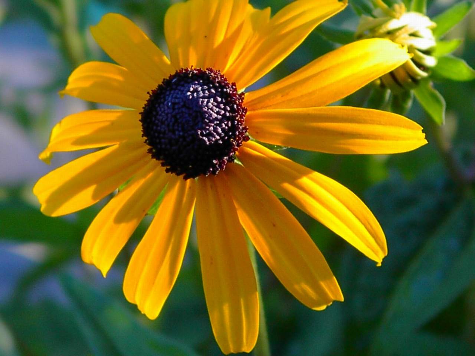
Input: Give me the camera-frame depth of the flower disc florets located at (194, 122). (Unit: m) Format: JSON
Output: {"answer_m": 0.150}
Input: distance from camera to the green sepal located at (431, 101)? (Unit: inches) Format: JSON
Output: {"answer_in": 6.1}
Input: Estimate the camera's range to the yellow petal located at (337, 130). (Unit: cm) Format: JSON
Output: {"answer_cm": 13.9}
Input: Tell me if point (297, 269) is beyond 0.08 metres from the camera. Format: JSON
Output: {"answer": true}
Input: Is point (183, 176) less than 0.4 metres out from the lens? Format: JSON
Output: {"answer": true}
